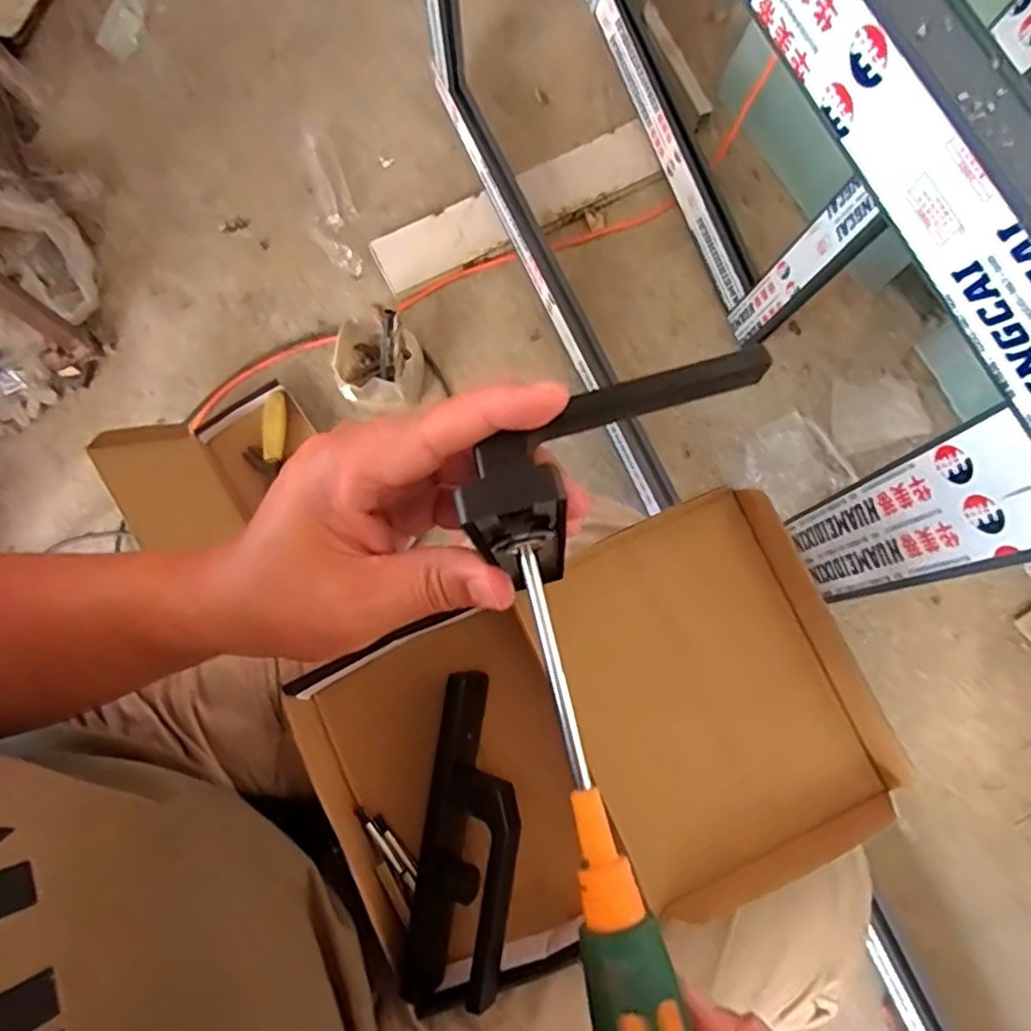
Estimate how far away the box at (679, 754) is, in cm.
38.3
